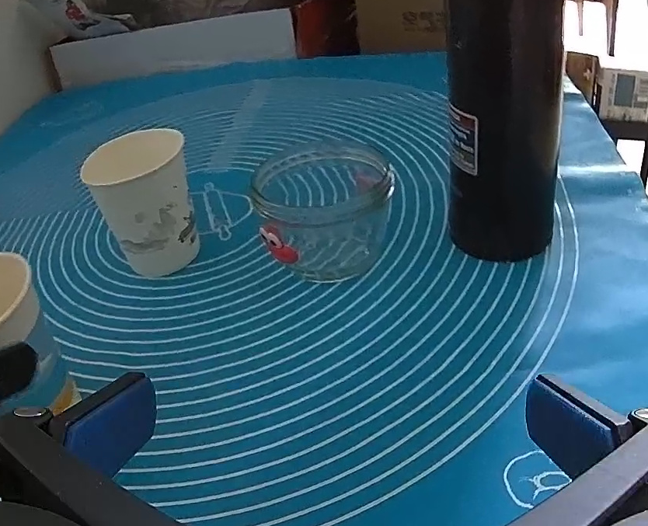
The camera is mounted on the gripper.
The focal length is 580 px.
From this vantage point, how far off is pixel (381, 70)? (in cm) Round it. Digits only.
61
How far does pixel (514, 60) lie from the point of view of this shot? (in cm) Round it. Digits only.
26
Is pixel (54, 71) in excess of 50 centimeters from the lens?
yes
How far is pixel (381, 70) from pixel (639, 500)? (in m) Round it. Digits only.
0.60
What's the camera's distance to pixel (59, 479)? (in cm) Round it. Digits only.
7
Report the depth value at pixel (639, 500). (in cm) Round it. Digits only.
7
